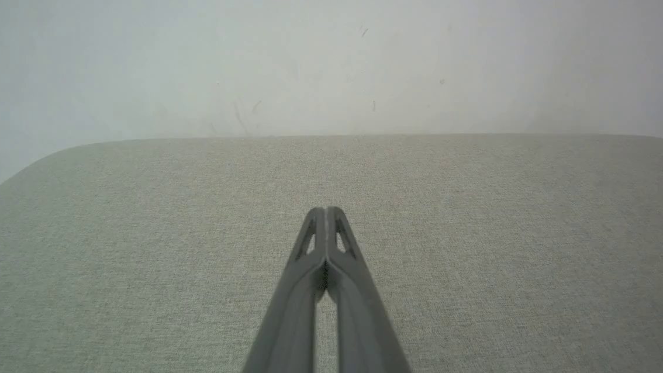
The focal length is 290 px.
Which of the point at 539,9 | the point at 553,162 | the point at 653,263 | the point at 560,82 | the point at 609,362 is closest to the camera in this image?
the point at 609,362

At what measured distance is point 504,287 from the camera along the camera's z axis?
20.2 centimetres

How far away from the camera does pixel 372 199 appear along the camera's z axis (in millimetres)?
279

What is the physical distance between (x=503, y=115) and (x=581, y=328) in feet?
1.643

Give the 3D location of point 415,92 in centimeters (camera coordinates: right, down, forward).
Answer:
(16.2, -18.2, 54.1)

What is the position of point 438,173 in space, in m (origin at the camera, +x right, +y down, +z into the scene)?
(0.119, -0.015, 0.320)

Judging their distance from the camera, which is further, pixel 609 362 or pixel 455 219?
pixel 455 219

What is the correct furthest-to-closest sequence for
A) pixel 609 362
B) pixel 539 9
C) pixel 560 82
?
pixel 560 82
pixel 539 9
pixel 609 362

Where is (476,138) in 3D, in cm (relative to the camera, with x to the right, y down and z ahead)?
(20.8, -6.9, 40.4)

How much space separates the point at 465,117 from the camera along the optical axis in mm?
577

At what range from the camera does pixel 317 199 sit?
0.923ft

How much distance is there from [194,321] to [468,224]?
0.223m

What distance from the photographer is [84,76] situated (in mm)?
505

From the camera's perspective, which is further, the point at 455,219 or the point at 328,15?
the point at 328,15

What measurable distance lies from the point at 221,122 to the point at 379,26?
348 mm

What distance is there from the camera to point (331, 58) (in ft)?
1.638

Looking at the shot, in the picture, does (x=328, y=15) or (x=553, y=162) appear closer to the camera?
(x=553, y=162)

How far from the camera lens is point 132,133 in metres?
0.580

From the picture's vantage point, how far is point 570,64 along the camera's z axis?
0.514 meters

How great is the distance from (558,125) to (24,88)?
107.2 centimetres

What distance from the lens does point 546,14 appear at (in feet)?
1.505

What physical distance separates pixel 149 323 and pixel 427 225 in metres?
0.218

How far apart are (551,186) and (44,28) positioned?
2.557 feet
